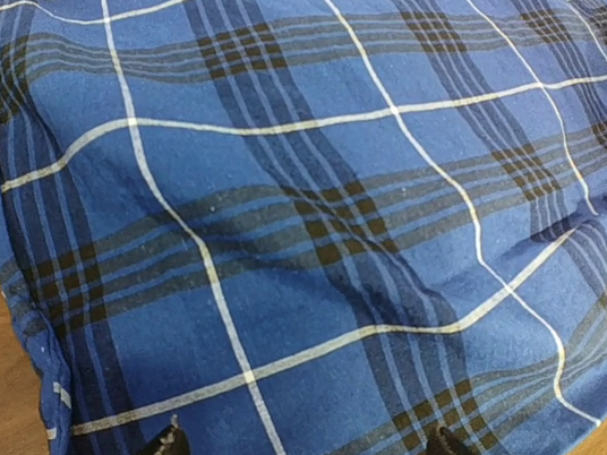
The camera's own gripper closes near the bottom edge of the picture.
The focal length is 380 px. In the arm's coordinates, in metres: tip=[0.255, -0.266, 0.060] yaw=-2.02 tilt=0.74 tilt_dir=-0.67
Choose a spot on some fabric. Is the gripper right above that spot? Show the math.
Fabric: pixel (322, 215)
Where the gripper would land: (289, 430)
Offset right in the picture ≈ 0.008 m
Offset up in the picture ≈ 0.073 m
Picture right, in the arm's axes = (cos(yaw), sin(yaw)) = (cos(-2.02), sin(-2.02)) = (-0.434, -0.901)
Picture up, in the arm's axes = (-sin(yaw), cos(yaw)) = (0.901, -0.434)
Move = offset right × picture right + offset up × picture up = 0.008 × (-0.434, -0.901) + 0.073 × (0.901, -0.434) = (0.062, -0.039) m
New position = tip + move = (0.255, -0.266) + (0.062, -0.039) = (0.317, -0.305) m
Distance to move = √(0.062² + (-0.039)²) = 0.073 m
Lined up (within 0.02 m)? 0.073 ≥ 0.02, so no
